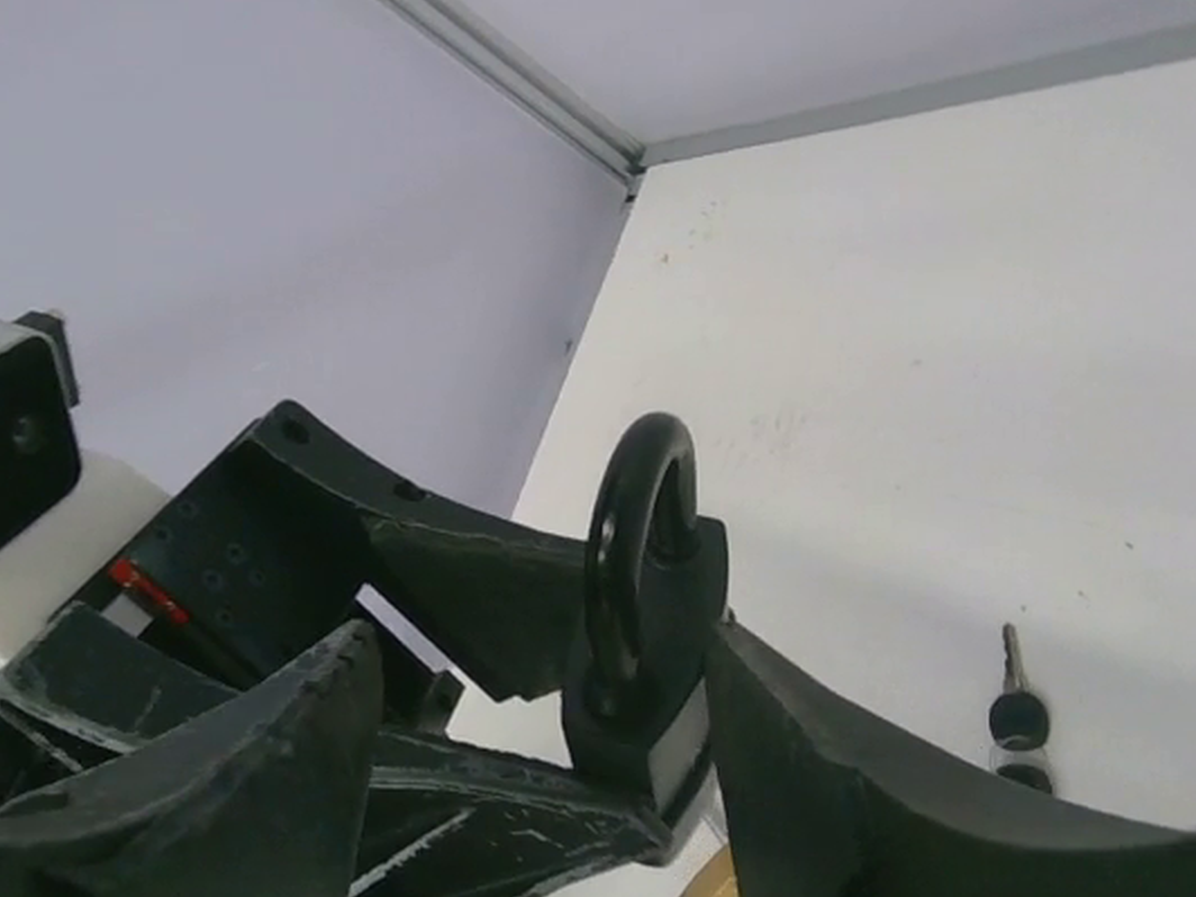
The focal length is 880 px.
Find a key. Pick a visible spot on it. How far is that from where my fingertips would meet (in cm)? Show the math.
Where the fingertips would meet: at (543, 643), depth ≈ 14.9 cm
Key: at (1021, 718), depth ≈ 41.6 cm
Ahead = object depth − fingertip depth = 41.6 − 14.9 = 26.7 cm
Right of the fingertips ≈ 22.6 cm
Down from the fingertips ≈ 6.8 cm
Straight-line distance = √(ahead² + right² + down²) = √(26.7² + 22.6² + 6.8²) = 35.6 cm
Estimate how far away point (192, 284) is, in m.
0.68
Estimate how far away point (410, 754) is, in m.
0.16
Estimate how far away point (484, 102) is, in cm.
78.2
